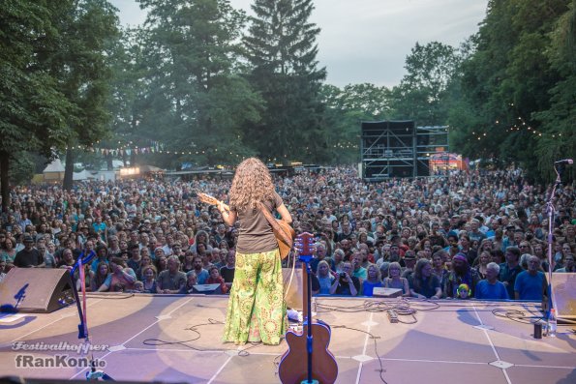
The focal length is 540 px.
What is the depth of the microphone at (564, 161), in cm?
504.7
